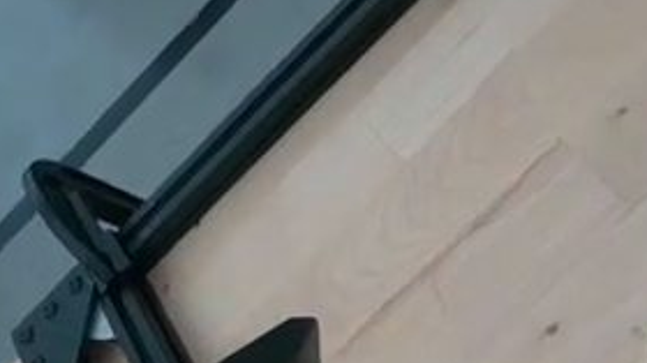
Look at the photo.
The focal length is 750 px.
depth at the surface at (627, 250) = 0.288 m
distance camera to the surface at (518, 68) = 0.344 m
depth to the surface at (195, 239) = 0.416 m
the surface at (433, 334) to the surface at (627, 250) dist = 0.090 m
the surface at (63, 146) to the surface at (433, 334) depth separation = 1.585 m
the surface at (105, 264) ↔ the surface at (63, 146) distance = 1.596 m
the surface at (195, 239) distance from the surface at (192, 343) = 0.057 m
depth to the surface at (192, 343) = 0.393 m
